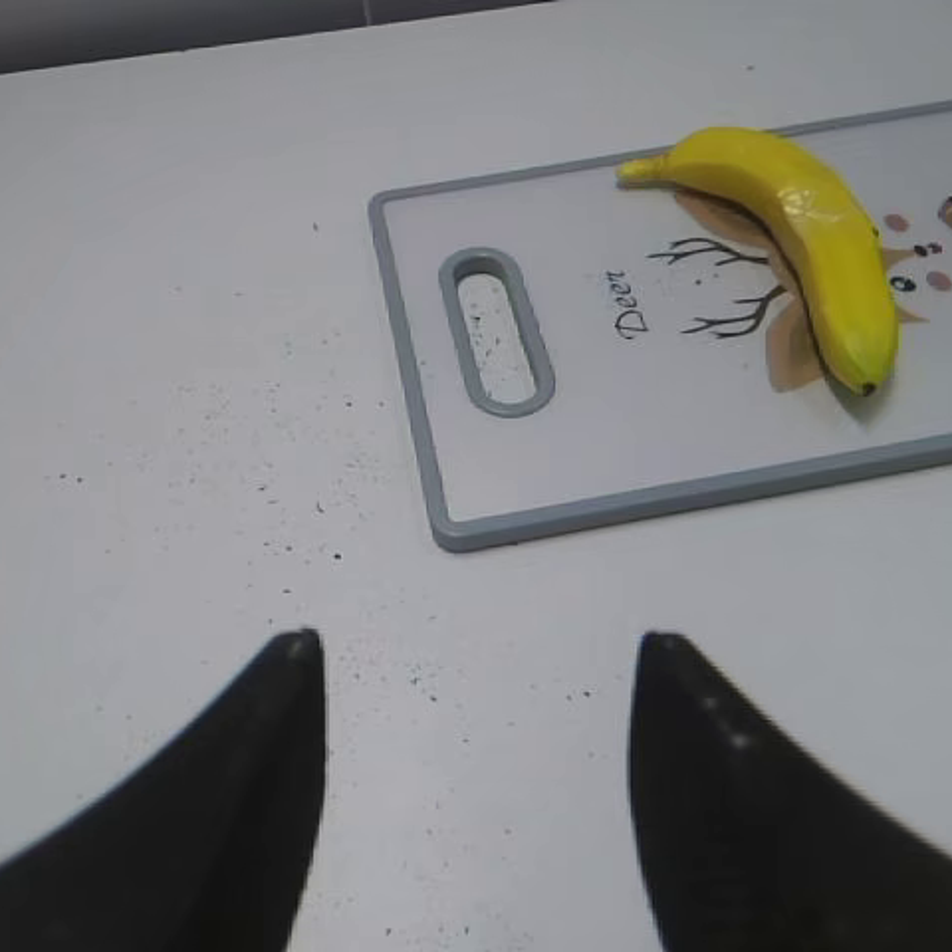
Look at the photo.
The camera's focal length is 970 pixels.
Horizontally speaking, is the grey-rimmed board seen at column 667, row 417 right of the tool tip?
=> yes
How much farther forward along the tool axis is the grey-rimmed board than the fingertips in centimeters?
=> 29.8 centimetres
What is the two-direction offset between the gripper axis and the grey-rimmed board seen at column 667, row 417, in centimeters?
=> right: 8.5 centimetres / down: 6.3 centimetres
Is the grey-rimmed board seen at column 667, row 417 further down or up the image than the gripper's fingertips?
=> up
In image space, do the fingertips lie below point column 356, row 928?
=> no
